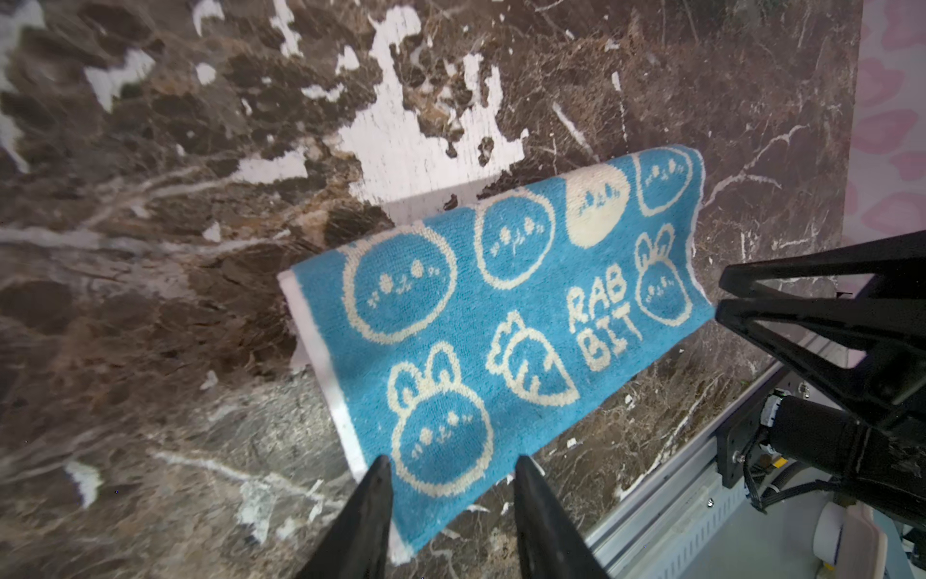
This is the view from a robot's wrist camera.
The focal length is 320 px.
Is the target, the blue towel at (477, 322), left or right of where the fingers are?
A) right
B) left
A) right
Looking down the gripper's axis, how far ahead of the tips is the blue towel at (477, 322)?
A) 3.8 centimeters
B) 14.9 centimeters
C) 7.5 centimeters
C) 7.5 centimeters
